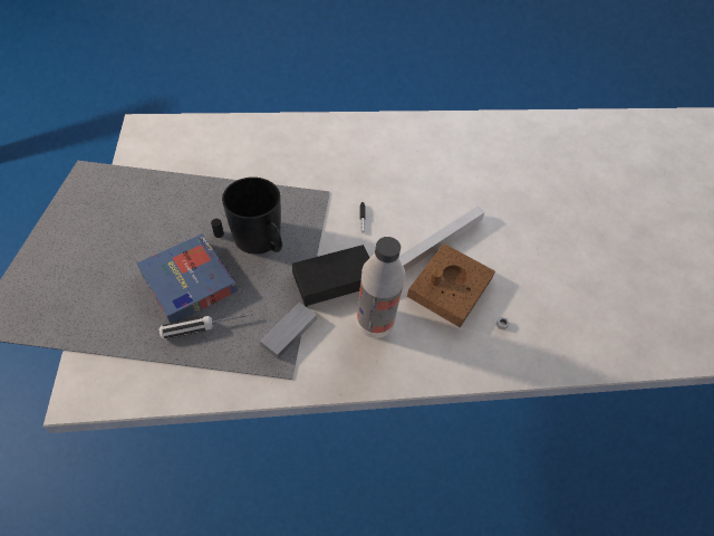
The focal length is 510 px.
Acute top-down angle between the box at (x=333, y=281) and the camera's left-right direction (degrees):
21 degrees
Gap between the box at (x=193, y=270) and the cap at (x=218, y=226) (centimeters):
2cm
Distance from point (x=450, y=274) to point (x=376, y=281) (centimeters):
20cm
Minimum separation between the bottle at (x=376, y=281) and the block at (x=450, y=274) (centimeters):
4cm
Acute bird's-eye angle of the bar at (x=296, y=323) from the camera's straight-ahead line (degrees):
33 degrees
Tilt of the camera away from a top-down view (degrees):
37 degrees
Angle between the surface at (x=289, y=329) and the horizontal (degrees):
0 degrees
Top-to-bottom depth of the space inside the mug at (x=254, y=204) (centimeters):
9cm
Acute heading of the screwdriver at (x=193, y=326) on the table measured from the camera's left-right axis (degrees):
16 degrees
